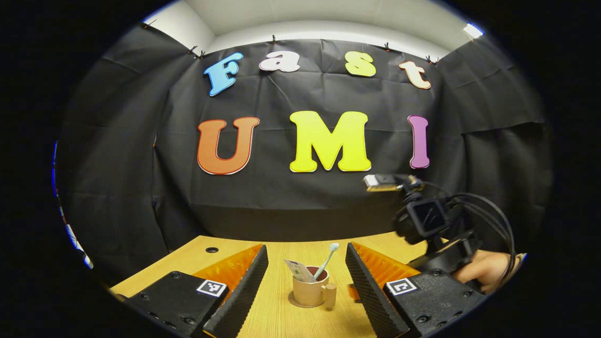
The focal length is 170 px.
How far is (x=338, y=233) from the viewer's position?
0.652m

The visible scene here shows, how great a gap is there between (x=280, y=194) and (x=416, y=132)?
0.739m

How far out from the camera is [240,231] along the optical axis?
2.029ft

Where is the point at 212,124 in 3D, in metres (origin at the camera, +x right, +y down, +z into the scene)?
(-0.395, -0.229, 0.654)

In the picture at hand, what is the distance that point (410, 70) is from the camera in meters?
0.729

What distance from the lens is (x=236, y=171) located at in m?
0.641

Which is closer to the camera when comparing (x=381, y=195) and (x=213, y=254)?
(x=213, y=254)

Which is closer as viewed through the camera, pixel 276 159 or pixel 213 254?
pixel 213 254

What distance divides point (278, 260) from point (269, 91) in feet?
2.579

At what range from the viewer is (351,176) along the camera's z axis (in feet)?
2.183

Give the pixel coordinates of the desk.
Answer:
(280, 325)

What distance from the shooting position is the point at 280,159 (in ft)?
2.177

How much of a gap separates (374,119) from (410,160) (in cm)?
28.1

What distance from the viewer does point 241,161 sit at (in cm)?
64.9

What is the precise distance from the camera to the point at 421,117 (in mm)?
684

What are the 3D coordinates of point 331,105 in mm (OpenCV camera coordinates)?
(135, -322, 691)

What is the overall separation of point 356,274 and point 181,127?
33.34 inches

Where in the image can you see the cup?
(307,292)
